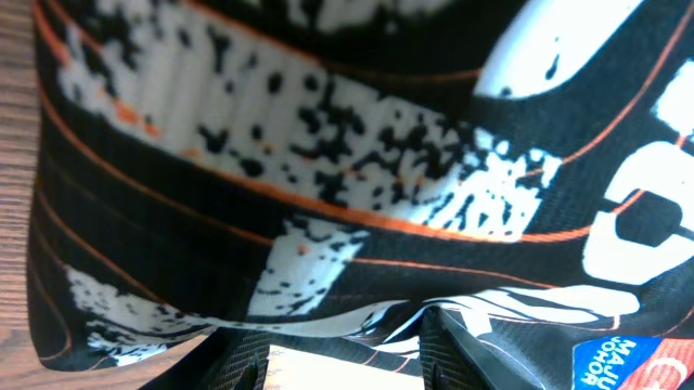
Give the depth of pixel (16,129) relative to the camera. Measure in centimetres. 7
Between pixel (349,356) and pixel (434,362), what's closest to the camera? pixel (434,362)
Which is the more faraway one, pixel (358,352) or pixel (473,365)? pixel (358,352)
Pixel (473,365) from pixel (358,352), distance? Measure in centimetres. 8
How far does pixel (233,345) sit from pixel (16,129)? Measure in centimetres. 6
